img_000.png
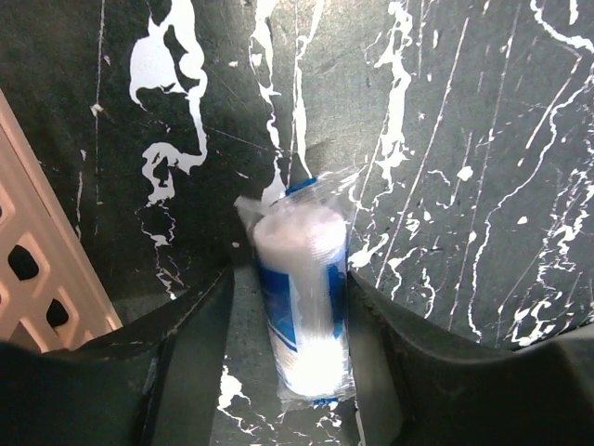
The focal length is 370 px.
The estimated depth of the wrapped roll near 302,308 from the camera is 128mm.
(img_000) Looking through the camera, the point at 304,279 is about 121mm away.
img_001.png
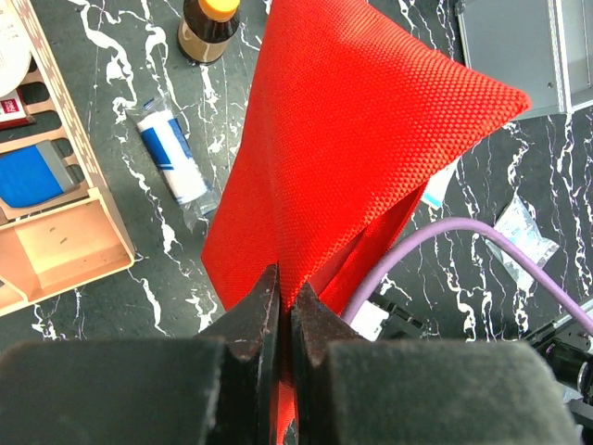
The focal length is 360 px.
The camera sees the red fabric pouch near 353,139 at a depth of 114mm.
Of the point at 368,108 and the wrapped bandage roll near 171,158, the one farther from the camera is the wrapped bandage roll near 171,158.
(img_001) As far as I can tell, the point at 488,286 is 526mm from the camera.
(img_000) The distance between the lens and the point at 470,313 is 203mm.
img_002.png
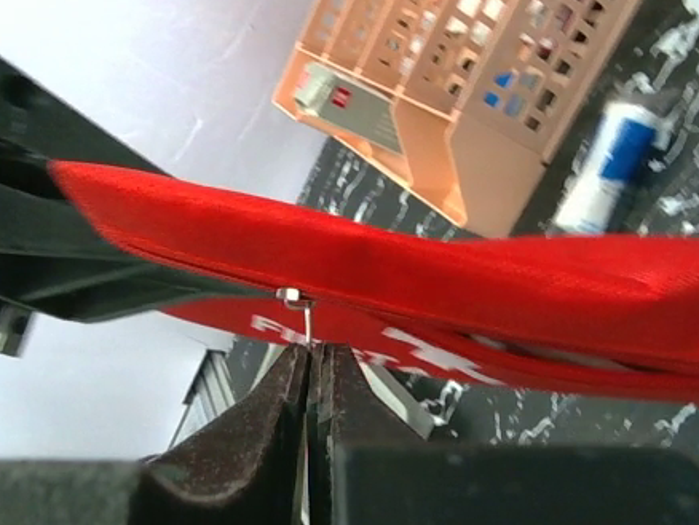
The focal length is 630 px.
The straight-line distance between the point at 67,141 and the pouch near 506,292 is 110mm.
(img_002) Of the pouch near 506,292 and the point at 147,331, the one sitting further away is the point at 147,331.
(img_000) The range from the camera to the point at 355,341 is 109mm.
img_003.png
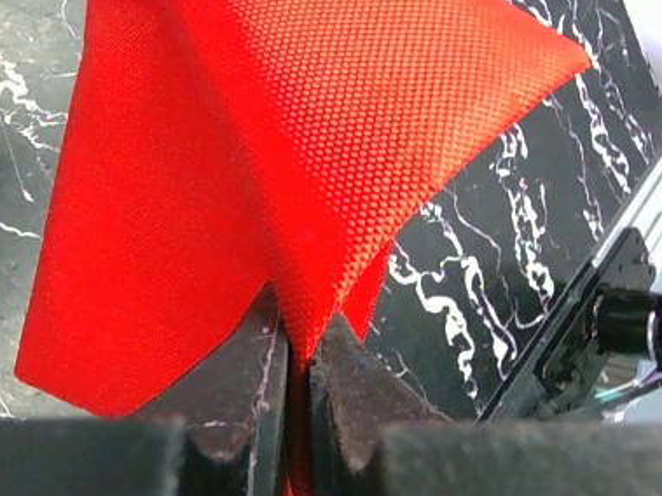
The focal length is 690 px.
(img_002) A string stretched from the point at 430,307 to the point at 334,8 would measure 595mm.
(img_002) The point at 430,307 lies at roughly 134mm from the camera.
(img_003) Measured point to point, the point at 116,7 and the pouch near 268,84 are 60mm apart.
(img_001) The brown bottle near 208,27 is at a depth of 279mm.
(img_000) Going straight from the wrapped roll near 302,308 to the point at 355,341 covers 25mm.
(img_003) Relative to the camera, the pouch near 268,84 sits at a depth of 115mm.
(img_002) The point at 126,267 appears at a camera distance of 169mm.
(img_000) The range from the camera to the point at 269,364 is 186mm.
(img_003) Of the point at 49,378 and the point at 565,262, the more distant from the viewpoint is the point at 565,262.
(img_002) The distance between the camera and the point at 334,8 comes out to 661mm.
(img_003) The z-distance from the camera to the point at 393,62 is 112mm.
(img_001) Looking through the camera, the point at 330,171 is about 117mm away.
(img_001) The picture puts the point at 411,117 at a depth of 105mm.
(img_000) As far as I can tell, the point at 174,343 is 73mm from the camera.
